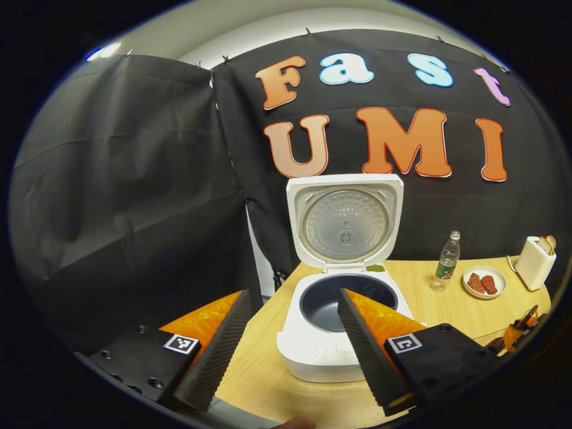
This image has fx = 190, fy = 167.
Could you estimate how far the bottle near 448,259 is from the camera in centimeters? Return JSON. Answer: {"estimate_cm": 38.5}
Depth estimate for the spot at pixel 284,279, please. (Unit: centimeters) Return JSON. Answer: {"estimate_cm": 127.4}
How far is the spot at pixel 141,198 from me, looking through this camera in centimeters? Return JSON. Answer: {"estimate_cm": 55.4}
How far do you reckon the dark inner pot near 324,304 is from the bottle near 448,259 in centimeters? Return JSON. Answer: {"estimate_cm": 39.3}
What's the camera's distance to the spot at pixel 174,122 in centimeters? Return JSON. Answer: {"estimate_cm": 69.5}
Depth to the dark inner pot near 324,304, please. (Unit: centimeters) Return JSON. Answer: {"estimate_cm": 43.8}
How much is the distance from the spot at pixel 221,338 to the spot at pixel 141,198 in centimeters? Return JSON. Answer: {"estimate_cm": 70.5}
